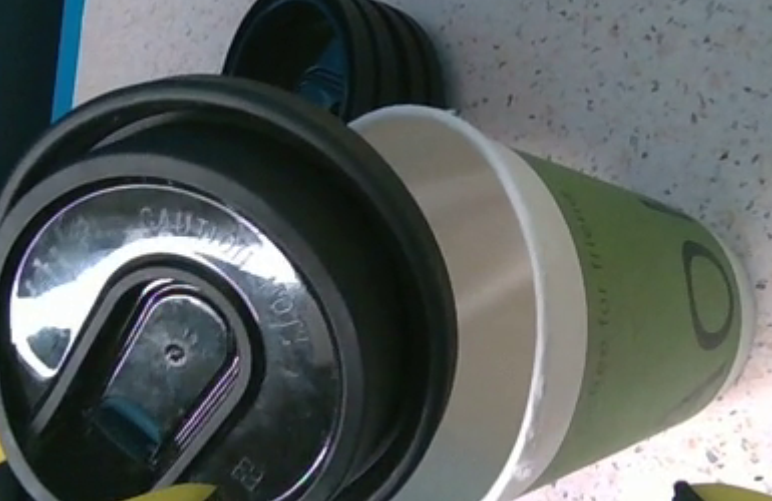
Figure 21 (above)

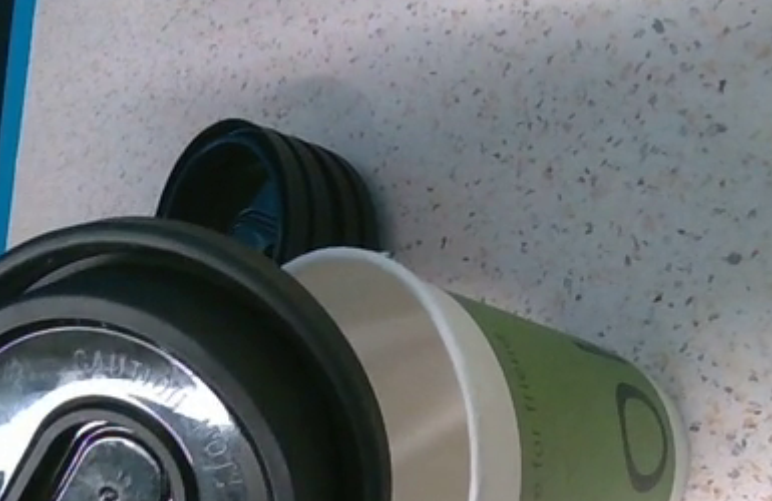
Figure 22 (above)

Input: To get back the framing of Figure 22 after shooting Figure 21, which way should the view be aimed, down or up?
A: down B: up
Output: B
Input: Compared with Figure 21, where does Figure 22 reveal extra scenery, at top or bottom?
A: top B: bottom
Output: A
